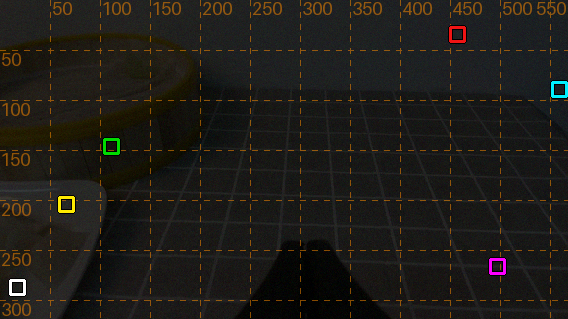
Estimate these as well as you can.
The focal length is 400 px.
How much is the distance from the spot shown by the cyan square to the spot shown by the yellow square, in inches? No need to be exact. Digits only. 24
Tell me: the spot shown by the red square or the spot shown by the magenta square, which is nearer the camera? spot shown by the magenta square
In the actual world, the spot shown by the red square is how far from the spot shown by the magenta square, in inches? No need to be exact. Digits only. 13
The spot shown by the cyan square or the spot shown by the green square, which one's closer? spot shown by the green square
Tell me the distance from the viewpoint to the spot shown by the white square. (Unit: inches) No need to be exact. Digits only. 11
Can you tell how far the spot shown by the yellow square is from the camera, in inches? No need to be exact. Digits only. 13
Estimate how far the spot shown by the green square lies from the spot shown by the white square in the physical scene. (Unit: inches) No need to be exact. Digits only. 5
